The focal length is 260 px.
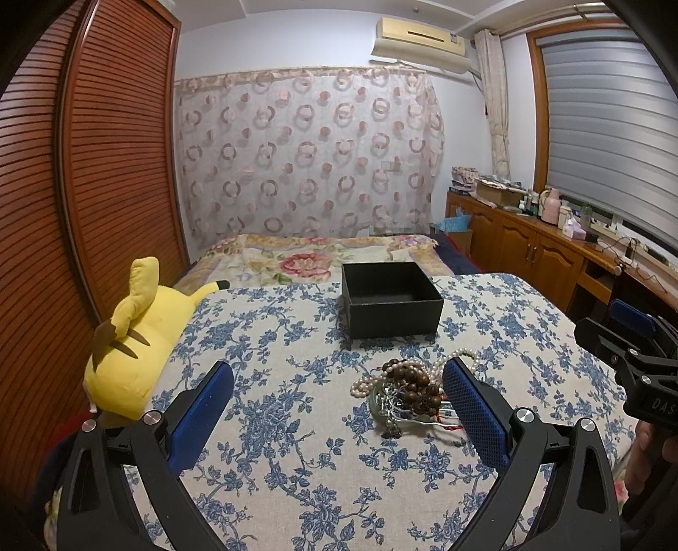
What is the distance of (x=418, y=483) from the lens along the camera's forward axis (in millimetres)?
171

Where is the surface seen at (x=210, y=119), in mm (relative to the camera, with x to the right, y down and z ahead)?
(-1057, -1397, 1627)

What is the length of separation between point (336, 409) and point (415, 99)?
240.2 centimetres

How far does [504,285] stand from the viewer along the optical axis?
477 mm

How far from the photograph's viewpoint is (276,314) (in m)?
0.40

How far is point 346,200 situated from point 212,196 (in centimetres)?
116.0

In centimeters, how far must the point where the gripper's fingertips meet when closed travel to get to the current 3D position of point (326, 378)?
17.2

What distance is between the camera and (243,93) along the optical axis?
1575mm

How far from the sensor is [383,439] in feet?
0.71

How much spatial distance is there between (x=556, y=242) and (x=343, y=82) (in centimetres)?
194.7

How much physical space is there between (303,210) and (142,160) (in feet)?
4.85

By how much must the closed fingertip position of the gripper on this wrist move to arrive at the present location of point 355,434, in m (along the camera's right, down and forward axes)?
(0.016, 0.105, 0.092)

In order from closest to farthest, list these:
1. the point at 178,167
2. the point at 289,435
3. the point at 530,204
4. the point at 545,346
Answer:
the point at 289,435, the point at 545,346, the point at 530,204, the point at 178,167

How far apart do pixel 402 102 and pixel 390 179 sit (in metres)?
0.73

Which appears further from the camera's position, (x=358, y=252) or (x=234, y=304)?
(x=358, y=252)

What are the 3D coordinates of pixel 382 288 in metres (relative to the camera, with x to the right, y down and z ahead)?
(0.074, 0.000, 0.441)

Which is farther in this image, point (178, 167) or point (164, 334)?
point (178, 167)

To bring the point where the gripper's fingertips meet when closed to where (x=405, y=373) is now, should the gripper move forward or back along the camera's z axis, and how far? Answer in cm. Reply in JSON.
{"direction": "forward", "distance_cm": 12.2}

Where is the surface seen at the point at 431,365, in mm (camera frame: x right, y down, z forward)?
(115, 96, 300)

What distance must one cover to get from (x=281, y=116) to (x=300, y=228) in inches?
39.13

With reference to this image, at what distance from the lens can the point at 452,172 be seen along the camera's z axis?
2.11 m

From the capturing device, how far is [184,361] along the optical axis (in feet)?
0.98

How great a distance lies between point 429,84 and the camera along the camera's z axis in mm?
1673

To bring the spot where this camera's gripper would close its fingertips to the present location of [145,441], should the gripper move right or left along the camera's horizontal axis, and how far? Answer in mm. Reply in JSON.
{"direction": "left", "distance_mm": 55}

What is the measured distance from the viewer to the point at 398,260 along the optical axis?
4.295ft

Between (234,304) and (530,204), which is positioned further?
(530,204)

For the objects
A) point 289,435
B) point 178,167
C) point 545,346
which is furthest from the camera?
point 178,167
